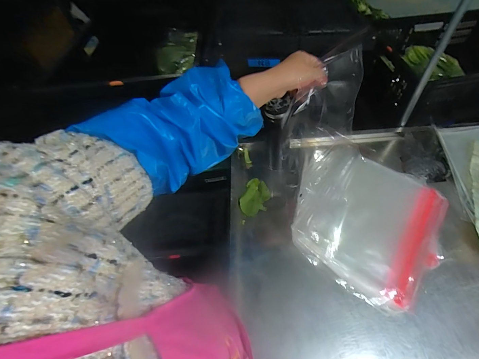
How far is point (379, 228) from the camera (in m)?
0.599
